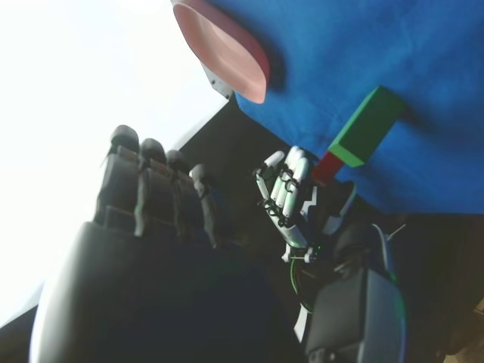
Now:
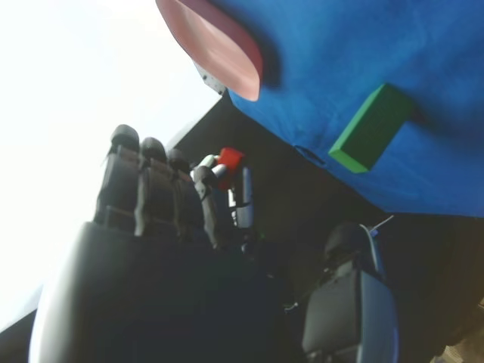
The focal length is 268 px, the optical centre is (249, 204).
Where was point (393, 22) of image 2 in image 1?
[384, 31]
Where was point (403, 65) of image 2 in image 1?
[394, 69]
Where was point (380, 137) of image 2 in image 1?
[374, 133]
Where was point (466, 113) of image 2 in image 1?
[450, 112]
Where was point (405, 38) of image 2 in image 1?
[394, 45]
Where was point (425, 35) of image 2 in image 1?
[410, 43]
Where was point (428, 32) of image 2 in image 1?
[413, 40]
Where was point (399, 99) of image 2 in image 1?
[392, 99]
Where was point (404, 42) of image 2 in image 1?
[393, 49]
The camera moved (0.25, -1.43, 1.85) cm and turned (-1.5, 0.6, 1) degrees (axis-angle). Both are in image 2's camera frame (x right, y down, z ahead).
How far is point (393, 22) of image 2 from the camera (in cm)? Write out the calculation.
Same point in image 1: (384, 31)
Lens distortion: too large to triangulate
Depth ≈ 13.0 cm
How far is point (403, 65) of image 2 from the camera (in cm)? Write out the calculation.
Same point in image 1: (394, 69)
Lens distortion: too large to triangulate
Depth ≈ 14.8 cm
